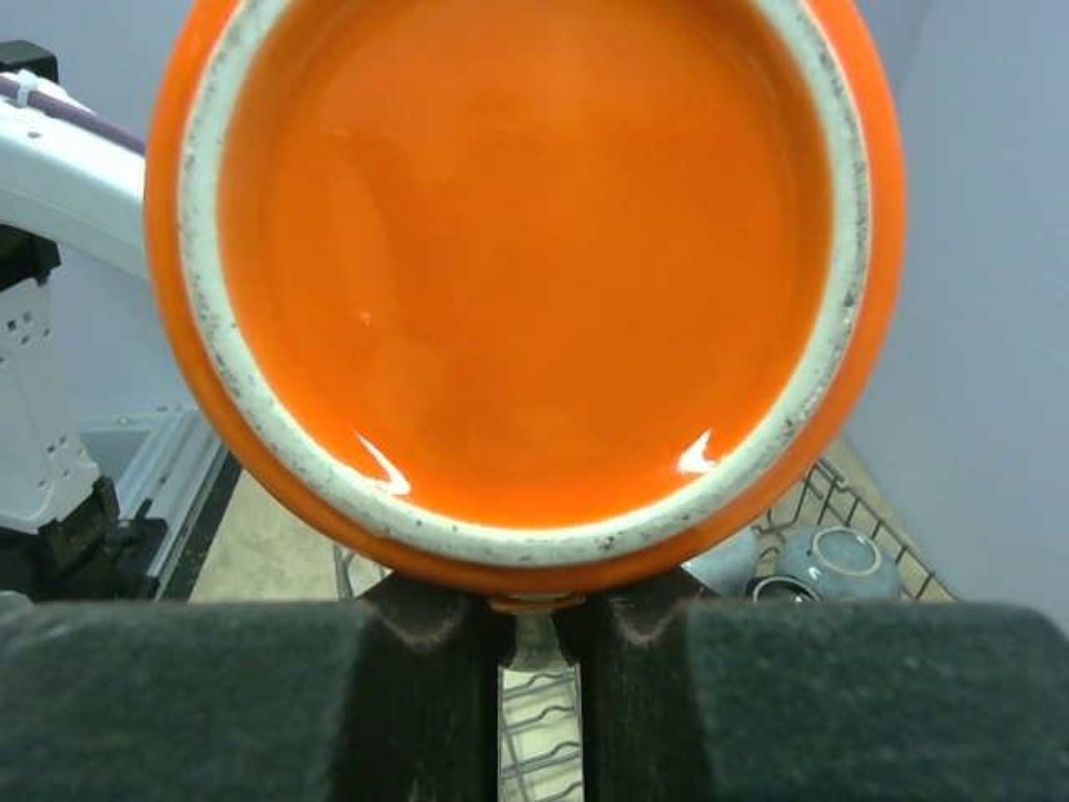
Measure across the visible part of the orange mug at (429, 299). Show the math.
True span ≈ 7.9 cm
Edges: (159, 299), (892, 299)
Span in the image = 892 - 159 = 733 px
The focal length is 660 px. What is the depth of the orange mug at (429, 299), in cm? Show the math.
Distance = focal length × true span / span in the image = 660 × 7.9 / 733 = 7.1 cm
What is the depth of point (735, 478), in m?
0.072
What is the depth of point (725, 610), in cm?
3.4
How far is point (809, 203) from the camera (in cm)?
7.0
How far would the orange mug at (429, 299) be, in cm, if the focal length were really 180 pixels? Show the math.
Distance = focal length × true span / span in the image = 180 × 7.9 / 733 = 1.9 cm
